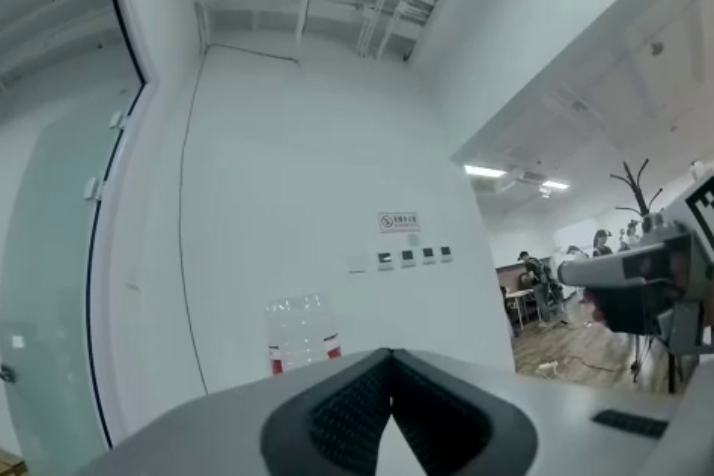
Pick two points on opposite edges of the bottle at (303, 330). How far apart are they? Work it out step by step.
Actual size ≈ 23.3 cm
Edge pixels: (267, 338), (337, 324)
Apparent size = √((337 - 267)² + (338 - 324)²) = 71 px
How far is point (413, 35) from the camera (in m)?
1.593
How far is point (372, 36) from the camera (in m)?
1.620
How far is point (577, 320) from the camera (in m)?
3.482
